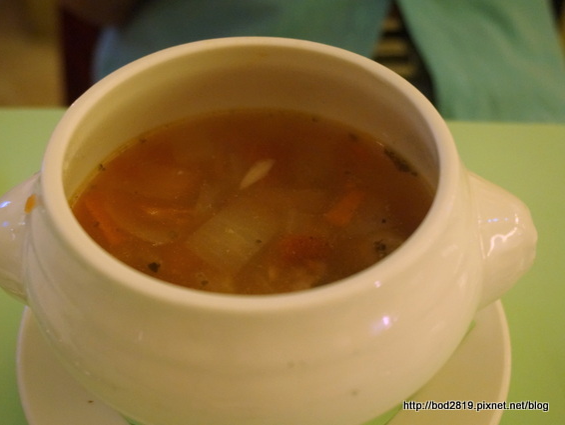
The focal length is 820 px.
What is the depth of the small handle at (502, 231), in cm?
25.1
